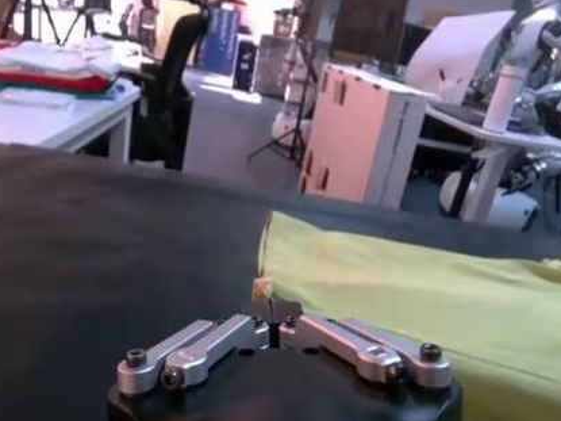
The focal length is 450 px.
> depth check: the spot at pixel (383, 153) beyond the spot at pixel (526, 237)? True or false?
true
> Work out how far the spot at pixel (262, 145) is from the camera's viewpoint. Answer in m.
3.85 m
> Camera-to-spot at pixel (444, 169) range in m?
4.01 m
> How far back from the spot at pixel (404, 333) is the spot at pixel (515, 206) along the optical axis in m?
2.43 m
